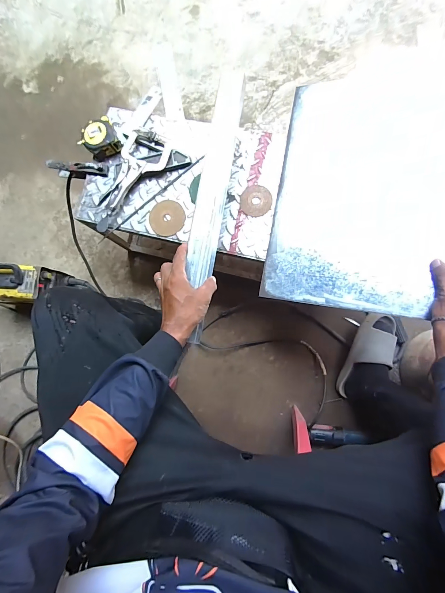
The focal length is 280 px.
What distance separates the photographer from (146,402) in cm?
37.8

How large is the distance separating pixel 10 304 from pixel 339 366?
1.092 m

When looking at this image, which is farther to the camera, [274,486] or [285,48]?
[285,48]

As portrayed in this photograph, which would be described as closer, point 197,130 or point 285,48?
point 197,130

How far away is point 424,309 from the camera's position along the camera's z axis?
0.490 meters

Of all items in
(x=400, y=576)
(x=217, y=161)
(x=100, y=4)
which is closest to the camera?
(x=400, y=576)

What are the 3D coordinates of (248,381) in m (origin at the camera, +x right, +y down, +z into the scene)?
(0.081, 0.266, 0.880)

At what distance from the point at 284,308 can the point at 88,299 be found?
614 millimetres

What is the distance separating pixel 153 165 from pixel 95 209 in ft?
0.575

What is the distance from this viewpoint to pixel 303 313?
2.913ft

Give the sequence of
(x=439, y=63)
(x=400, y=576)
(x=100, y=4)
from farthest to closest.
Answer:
(x=100, y=4), (x=439, y=63), (x=400, y=576)

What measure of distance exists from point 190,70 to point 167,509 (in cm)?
129.0

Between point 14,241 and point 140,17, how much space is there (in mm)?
963

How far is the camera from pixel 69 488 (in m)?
0.299

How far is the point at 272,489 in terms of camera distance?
37.2cm

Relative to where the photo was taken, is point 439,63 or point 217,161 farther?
point 439,63

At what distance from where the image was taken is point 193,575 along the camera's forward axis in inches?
11.07

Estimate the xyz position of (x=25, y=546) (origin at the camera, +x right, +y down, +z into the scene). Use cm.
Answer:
(-15.8, 19.9, 22.4)

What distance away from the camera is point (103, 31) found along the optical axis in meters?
1.110

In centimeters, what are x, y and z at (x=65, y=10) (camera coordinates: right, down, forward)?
(-64.5, -117.8, 115.5)

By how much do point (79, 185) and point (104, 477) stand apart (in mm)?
705

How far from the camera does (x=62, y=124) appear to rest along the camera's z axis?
1.075 meters

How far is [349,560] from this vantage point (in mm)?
335
